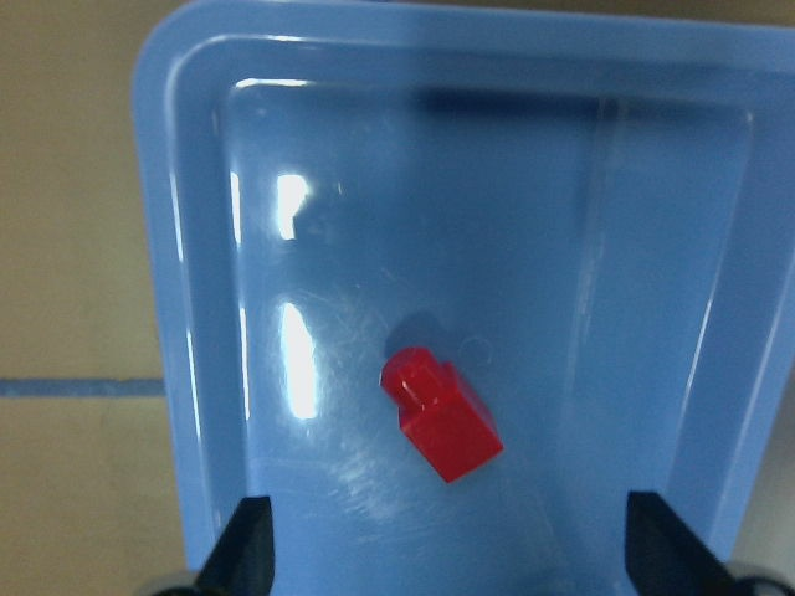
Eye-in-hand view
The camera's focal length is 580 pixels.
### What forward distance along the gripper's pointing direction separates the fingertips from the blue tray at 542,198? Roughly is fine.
10 cm

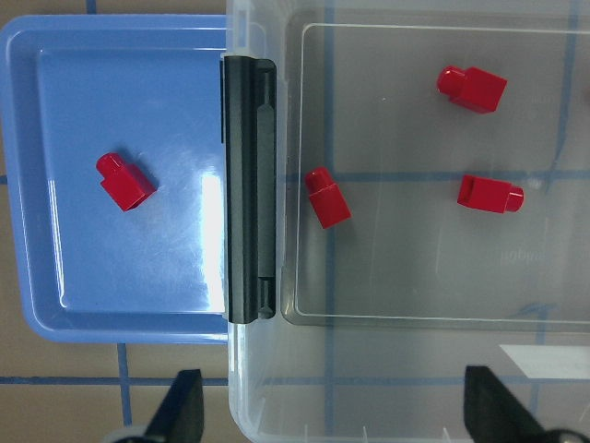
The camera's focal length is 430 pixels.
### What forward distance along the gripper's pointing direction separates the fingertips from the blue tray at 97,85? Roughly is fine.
30 cm

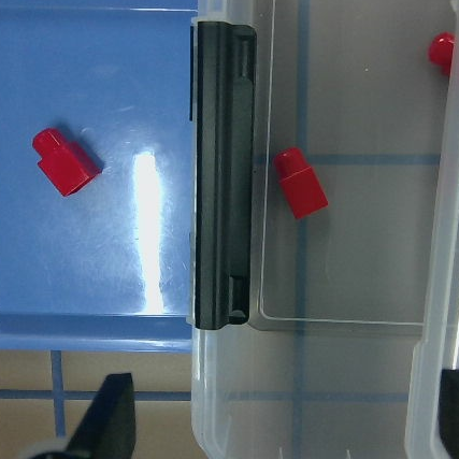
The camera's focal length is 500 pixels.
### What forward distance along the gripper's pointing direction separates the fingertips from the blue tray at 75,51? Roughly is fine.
30 cm

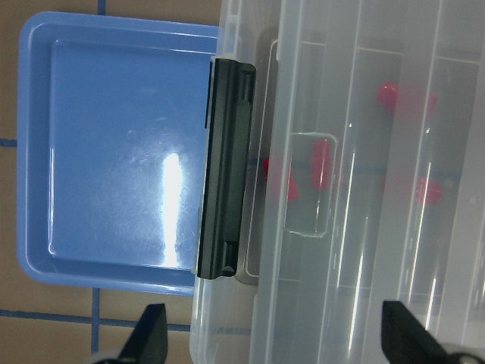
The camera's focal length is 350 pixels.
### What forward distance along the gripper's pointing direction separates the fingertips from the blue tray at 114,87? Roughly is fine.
30 cm

